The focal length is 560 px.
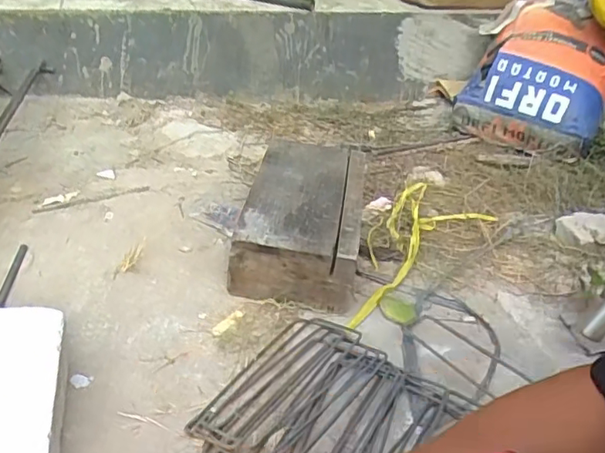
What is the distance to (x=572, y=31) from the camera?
1.419 metres

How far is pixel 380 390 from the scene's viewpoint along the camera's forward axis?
0.728m

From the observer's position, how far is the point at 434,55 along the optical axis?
1.676 metres

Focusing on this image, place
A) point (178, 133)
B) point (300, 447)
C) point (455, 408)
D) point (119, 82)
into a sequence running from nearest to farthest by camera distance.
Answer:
point (300, 447) < point (455, 408) < point (178, 133) < point (119, 82)

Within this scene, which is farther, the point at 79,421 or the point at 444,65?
the point at 444,65

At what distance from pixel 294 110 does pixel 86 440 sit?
1.137 metres

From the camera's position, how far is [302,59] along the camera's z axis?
163.9 centimetres

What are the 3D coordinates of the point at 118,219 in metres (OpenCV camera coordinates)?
(-0.337, -0.012, 1.018)

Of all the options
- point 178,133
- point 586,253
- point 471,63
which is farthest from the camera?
point 471,63

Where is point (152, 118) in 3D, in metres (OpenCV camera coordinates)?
(-0.387, -0.279, 1.431)

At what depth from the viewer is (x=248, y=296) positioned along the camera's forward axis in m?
0.871

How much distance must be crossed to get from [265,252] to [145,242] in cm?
23.2

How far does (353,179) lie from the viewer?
1.001 meters

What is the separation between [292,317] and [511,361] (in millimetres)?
334

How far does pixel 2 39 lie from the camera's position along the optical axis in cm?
135.2

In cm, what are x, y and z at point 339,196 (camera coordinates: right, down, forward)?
(6.1, -5.0, 93.2)

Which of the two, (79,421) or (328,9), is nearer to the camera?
(79,421)

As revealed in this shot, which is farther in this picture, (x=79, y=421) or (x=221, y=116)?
(x=221, y=116)

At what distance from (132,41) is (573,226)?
116.2 cm

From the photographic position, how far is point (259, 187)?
0.928 meters

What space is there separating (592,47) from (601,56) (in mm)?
38

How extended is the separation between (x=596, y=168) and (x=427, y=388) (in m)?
0.842

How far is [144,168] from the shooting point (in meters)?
1.202
